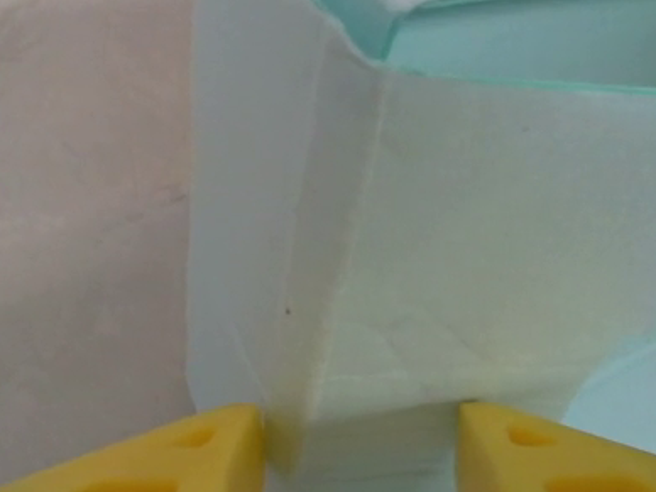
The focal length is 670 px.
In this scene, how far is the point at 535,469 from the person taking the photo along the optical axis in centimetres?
7.2

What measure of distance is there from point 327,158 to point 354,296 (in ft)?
0.05

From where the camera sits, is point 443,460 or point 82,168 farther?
point 82,168

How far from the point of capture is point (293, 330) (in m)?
0.08

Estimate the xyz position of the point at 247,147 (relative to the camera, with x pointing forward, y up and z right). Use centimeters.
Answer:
(8.5, 1.3, -1.0)

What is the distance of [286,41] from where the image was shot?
0.07 meters

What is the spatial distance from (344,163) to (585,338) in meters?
0.05

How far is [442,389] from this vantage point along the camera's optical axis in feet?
0.29

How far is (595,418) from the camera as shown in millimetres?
181

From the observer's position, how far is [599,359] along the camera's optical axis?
9.2cm

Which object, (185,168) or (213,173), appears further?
(185,168)

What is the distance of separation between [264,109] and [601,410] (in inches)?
5.78

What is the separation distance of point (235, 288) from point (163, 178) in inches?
3.66

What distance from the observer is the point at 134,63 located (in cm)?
19.7

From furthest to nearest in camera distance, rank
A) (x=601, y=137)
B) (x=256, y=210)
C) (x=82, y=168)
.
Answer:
(x=82, y=168) > (x=256, y=210) > (x=601, y=137)

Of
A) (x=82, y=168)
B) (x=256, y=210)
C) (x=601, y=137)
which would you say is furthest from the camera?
(x=82, y=168)

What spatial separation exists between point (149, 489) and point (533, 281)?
1.91 inches

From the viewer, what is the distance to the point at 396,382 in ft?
0.28

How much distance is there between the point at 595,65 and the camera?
90 millimetres

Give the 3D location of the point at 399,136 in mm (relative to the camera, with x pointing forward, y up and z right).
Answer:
(60, 10, 7)

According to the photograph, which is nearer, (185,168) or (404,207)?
(404,207)

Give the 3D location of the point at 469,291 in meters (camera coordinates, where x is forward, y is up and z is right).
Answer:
(0.077, -0.005, 0.016)

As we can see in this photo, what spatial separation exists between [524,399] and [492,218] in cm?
3.7
